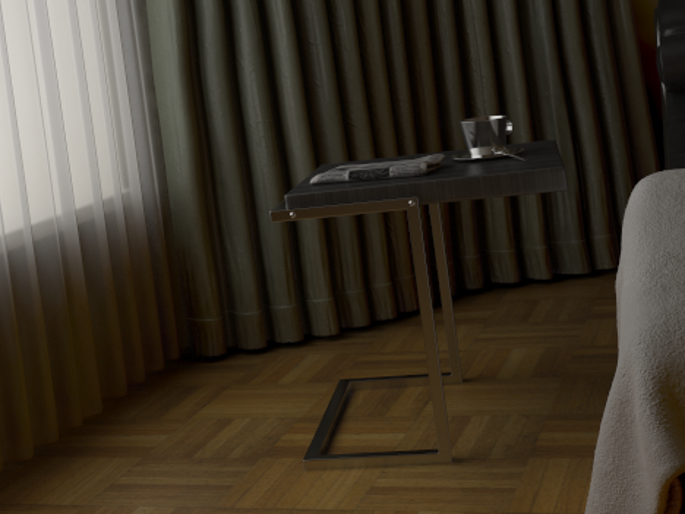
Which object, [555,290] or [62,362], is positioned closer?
[62,362]

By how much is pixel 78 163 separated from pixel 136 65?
15.3 inches

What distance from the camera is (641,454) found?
6.01 ft

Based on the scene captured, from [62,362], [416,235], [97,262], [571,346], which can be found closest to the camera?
[416,235]

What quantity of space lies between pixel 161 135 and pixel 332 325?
68 centimetres

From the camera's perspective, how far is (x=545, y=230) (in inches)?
153

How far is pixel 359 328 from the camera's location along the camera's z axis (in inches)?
143

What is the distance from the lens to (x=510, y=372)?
10.0 feet

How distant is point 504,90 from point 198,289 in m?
1.12

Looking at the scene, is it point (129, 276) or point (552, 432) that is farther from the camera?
point (129, 276)

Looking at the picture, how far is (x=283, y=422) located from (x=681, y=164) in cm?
103

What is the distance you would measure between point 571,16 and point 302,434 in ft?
5.60

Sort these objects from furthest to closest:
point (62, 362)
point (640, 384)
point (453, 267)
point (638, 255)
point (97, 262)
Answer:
point (453, 267) → point (97, 262) → point (62, 362) → point (638, 255) → point (640, 384)

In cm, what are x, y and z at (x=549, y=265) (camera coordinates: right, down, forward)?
(60, 2, 391)

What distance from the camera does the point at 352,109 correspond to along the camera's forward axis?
354 cm

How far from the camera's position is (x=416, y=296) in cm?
370

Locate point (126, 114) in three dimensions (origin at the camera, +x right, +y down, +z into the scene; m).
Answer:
(-0.53, -0.35, 3.15)

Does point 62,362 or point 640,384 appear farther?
point 62,362

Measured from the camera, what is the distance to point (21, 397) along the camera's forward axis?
2623mm

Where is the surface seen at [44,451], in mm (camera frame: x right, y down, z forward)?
(-642, 418, 2820)

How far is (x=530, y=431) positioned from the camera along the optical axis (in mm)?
2634

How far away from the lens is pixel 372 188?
8.03 feet

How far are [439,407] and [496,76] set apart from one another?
163cm
